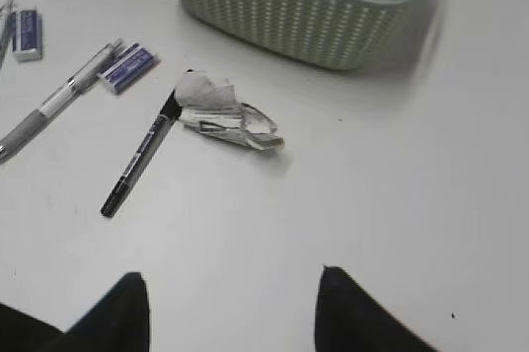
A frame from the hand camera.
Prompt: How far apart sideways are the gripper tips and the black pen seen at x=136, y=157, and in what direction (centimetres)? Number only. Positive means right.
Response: -6.7

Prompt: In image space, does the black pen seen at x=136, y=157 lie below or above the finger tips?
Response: above

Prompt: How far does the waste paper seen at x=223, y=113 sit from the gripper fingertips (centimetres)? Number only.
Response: 25.5

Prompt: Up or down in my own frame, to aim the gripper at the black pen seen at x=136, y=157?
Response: down

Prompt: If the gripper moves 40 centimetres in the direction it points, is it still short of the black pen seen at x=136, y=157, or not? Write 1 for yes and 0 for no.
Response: 0

